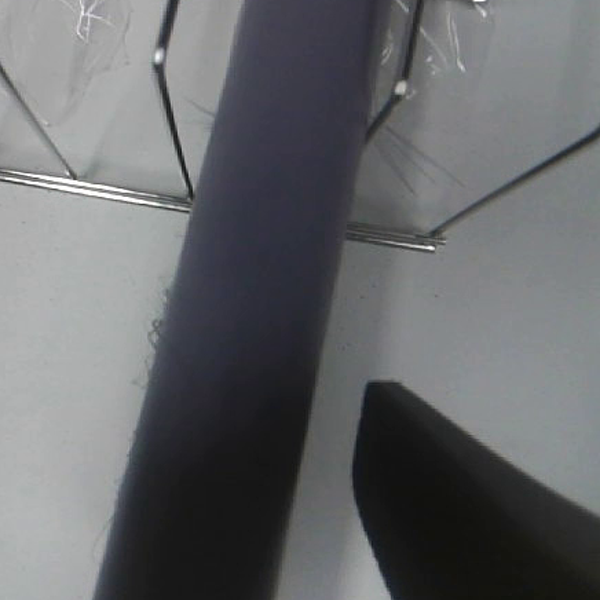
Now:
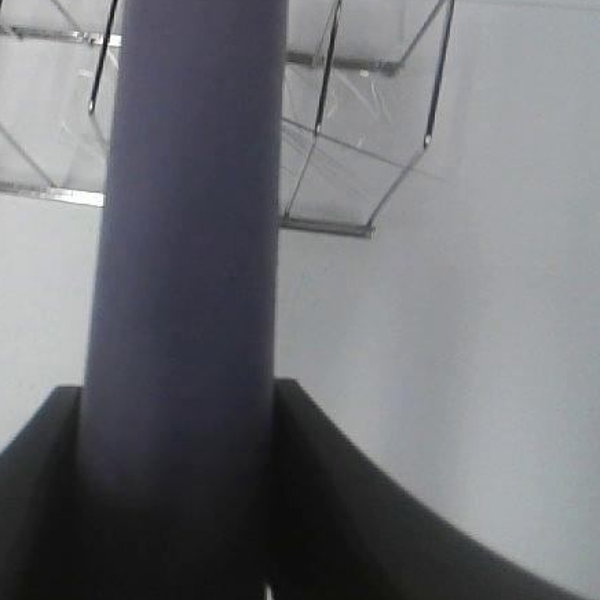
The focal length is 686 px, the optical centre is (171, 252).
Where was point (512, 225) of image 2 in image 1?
out of view
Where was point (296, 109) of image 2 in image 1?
hidden
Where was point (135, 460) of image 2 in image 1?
moved
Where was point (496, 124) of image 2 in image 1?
out of view
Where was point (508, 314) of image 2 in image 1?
out of view
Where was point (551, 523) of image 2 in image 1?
out of view
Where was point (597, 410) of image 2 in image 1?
out of view
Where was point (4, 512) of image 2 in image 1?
on the gripper
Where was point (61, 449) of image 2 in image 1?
on the gripper
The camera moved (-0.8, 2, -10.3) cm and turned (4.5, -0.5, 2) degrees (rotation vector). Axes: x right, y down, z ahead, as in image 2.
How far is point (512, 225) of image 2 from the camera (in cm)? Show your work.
In image 1: out of view, so can't triangulate
Estimated depth ≈ 31.0 cm
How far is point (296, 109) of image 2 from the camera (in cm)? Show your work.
In image 1: hidden, so can't triangulate
Estimated depth ≈ 32.9 cm
